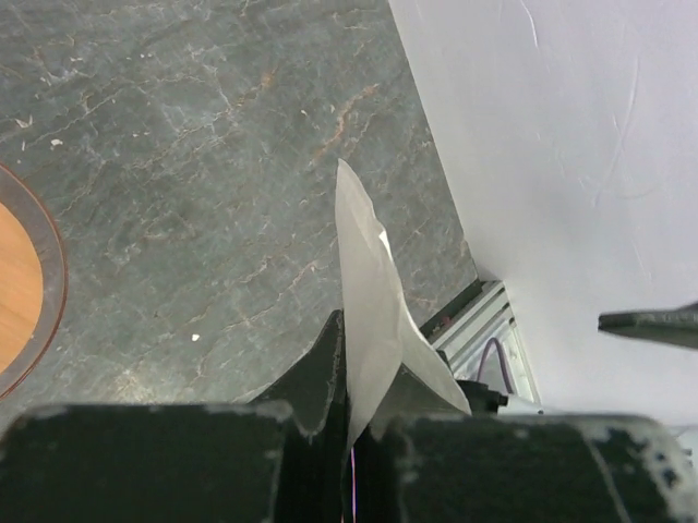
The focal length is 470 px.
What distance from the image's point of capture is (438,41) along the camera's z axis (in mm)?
709

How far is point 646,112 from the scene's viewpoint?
574 mm

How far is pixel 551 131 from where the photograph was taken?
0.657m

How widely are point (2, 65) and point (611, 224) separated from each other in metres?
0.707

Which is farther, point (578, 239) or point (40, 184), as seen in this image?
point (578, 239)

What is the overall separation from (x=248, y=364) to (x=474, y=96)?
0.513m

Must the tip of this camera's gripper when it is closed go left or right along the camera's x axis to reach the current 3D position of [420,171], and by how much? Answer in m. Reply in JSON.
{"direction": "right", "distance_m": 0.106}

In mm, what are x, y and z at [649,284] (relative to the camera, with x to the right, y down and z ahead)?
(424, 33, 653)

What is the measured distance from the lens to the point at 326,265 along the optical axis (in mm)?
565

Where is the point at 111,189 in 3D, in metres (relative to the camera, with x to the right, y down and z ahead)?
(-0.206, -0.063, 0.412)

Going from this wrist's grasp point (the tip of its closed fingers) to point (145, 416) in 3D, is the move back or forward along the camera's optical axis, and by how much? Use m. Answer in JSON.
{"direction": "back", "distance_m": 0.116}

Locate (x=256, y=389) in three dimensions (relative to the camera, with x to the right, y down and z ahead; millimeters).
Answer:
(-95, 133, 489)

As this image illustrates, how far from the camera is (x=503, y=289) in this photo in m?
0.819

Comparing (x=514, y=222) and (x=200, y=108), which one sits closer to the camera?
(x=200, y=108)

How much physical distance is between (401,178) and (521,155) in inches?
7.46

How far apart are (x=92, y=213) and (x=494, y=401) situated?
43.5 centimetres

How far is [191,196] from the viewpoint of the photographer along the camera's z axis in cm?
46.0

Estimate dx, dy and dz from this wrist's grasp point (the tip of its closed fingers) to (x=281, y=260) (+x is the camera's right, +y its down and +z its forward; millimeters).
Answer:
(-75, -20, 374)

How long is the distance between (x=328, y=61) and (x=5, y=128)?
36.5 cm

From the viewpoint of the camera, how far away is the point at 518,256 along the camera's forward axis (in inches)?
30.41

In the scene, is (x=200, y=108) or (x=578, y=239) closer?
(x=200, y=108)

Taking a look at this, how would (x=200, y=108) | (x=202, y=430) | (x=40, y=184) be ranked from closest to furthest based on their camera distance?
(x=202, y=430)
(x=40, y=184)
(x=200, y=108)

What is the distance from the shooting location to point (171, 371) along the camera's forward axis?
43.2 centimetres

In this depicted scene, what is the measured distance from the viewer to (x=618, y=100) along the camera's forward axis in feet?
1.928

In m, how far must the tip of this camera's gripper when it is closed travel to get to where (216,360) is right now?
0.348

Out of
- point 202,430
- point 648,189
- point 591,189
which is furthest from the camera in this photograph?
point 591,189

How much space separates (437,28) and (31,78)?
54.5cm
